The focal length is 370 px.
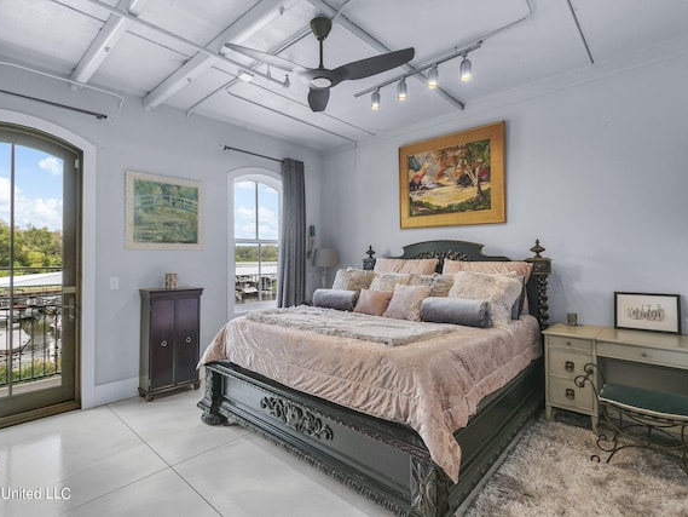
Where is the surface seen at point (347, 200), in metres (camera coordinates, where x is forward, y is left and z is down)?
(5.43, -0.06, -0.85)

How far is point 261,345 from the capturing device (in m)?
2.83

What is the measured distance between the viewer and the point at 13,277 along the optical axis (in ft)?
10.8

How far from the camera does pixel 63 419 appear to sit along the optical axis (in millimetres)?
3295

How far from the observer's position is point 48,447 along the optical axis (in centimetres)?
280

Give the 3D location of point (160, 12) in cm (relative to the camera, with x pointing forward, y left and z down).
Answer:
(257, 126, -168)

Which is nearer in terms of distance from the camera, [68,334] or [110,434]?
[110,434]

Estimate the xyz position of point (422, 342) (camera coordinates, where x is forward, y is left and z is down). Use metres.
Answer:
(2.40, -0.51, 0.54)

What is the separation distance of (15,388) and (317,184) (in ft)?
13.6

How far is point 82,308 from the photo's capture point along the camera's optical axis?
3555 millimetres

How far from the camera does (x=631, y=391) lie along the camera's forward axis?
2.48 m

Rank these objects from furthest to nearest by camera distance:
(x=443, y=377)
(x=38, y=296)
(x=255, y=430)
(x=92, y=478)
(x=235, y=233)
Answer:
(x=235, y=233), (x=38, y=296), (x=255, y=430), (x=92, y=478), (x=443, y=377)

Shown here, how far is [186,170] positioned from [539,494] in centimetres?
433

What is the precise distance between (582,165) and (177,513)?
4070 millimetres

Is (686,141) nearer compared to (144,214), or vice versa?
(686,141)

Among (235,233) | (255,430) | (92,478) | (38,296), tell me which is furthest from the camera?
(235,233)

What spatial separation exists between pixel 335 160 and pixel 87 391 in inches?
162

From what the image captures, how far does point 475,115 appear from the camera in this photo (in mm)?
4070

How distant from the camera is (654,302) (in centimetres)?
297

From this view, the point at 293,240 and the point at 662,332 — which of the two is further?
the point at 293,240

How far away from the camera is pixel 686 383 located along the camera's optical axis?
9.39 ft

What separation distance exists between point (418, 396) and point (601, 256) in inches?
97.5

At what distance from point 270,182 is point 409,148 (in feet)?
6.40
